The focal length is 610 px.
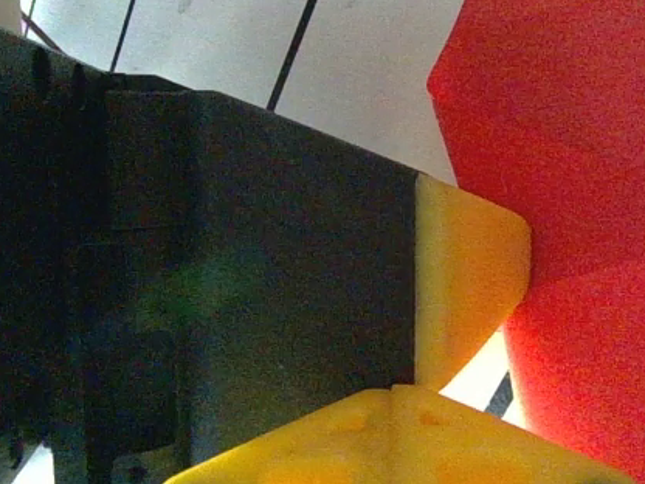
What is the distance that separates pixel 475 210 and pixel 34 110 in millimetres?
64

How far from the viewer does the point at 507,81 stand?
12.2 cm

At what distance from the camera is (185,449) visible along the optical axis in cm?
9.7

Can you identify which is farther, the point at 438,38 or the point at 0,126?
the point at 438,38

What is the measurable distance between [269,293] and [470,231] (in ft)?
0.109

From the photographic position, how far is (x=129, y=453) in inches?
3.85

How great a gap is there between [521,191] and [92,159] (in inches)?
3.11

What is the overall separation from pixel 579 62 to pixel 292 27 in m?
0.087

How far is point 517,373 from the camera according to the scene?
0.399ft

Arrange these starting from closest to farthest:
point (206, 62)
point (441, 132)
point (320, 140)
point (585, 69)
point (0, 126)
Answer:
point (0, 126)
point (320, 140)
point (585, 69)
point (441, 132)
point (206, 62)

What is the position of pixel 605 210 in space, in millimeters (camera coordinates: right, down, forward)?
(52, -6, 108)

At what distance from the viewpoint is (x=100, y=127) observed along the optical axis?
8.9 cm

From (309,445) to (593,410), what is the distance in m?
0.063

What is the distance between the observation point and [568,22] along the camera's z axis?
0.113m

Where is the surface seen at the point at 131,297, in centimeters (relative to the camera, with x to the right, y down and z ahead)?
(-2.8, 0.8, 9.2)

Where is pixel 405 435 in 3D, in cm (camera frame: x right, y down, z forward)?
(1.0, 2.3, 7.5)

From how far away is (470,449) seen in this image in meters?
0.071

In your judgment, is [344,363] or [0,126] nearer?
[0,126]

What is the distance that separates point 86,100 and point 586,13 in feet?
0.294

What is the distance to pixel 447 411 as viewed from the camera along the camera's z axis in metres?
0.081

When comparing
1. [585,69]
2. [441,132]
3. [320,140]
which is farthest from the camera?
[441,132]

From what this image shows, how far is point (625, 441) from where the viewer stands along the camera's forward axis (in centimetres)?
10.7

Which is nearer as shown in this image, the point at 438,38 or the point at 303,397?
the point at 303,397
